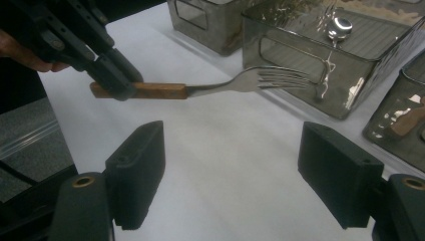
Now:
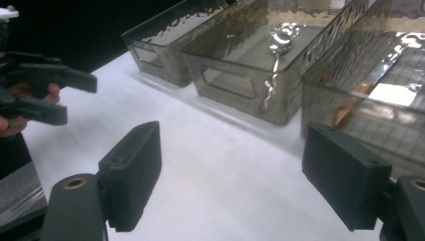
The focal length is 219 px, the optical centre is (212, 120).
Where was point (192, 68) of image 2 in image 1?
[248, 37]
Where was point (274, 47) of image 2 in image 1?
[332, 32]
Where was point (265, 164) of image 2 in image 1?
hidden
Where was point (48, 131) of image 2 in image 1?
[69, 76]
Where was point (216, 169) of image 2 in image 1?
[264, 153]
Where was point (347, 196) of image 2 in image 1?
on the gripper
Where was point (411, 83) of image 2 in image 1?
out of view
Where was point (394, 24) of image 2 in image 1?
out of view
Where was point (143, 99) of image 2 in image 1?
[178, 62]
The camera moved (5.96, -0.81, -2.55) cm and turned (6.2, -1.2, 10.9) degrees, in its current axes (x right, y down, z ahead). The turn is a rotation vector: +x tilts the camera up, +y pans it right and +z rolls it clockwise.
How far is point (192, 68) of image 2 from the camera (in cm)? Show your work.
In image 1: (248, 37)
Lens distortion: small
With the camera's turn undone = (248, 37) rotated by (-6.2, 1.2, -10.9) degrees = (238, 57)
Shift in x = 238 - 192 = 46 px
Pixels from centre = 238 - 212 = 26 px
Depth = (focal length · move right - pixels from centre · move ahead) / shift = (219 · 5.96 - 26 · (-2.55)) / 46 = (1305.24 - (-66.3)) / 46 = 1371.54 / 46 = 29.8 cm
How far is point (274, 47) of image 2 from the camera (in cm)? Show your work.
In image 1: (332, 32)
Lens distortion: small
With the camera's turn undone = (332, 32) rotated by (-6.2, 1.2, -10.9) degrees = (317, 37)
Shift in x = 317 - 274 = 43 px
Pixels from centre = 317 - 212 = 105 px
Depth = (focal length · move right - pixels from centre · move ahead) / shift = (219 · 5.96 - 105 · (-2.55)) / 43 = (1305.24 - (-267.75)) / 43 = 1572.99 / 43 = 36.6 cm
